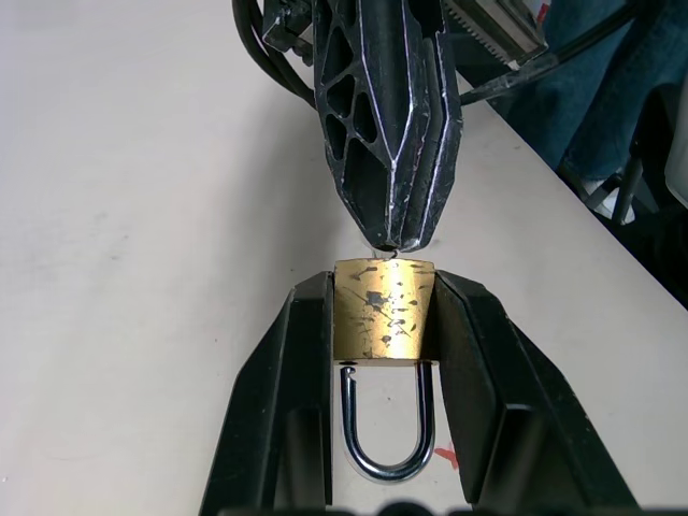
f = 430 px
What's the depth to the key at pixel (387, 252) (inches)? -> 3.7 inches
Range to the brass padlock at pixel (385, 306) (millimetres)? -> 96 millimetres
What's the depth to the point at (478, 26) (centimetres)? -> 11.3 centimetres
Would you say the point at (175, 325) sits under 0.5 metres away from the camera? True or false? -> True
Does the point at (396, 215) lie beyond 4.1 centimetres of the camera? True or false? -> True
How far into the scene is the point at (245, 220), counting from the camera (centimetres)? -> 26.8 centimetres
